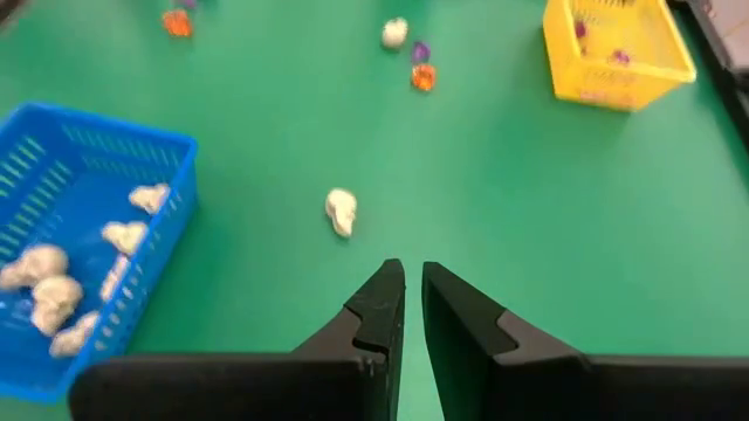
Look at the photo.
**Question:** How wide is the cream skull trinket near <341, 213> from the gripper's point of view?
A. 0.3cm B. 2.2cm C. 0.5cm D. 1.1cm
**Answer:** B. 2.2cm

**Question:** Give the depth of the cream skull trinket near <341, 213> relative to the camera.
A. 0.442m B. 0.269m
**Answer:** B. 0.269m

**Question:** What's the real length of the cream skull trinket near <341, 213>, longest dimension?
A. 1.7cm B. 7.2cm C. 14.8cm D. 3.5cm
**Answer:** D. 3.5cm

